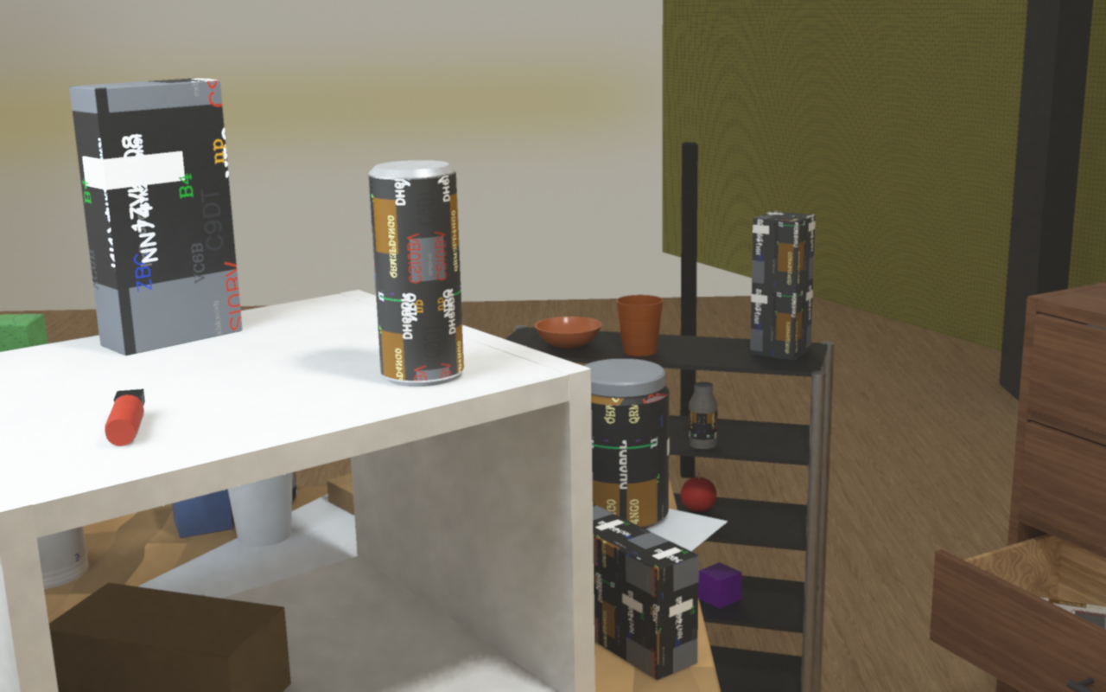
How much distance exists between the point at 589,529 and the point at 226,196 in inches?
13.63

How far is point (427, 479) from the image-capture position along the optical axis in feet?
3.211

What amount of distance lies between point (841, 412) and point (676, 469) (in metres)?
0.734

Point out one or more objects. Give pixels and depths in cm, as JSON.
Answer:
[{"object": "jar", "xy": [630, 439], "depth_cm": 115.4}, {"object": "box", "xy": [169, 643], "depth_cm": 83.4}]

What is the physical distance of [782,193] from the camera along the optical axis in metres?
5.622

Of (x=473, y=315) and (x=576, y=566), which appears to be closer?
(x=576, y=566)

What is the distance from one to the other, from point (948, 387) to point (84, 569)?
3.571 meters

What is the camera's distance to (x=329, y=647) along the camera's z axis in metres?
0.948

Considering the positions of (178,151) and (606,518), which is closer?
(178,151)

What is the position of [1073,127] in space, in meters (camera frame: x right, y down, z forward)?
(1.543, -0.647, 3.772)

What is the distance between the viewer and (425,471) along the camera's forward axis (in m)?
0.979

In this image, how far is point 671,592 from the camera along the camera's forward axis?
0.916 meters

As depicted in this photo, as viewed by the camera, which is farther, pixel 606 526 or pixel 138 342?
pixel 606 526

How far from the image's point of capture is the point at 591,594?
0.857m

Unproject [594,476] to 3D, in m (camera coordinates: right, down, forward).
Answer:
(0.039, 0.120, 1.173)

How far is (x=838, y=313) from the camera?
206.06 inches

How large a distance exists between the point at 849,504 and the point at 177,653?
267.9 centimetres

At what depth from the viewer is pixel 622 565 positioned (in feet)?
3.067
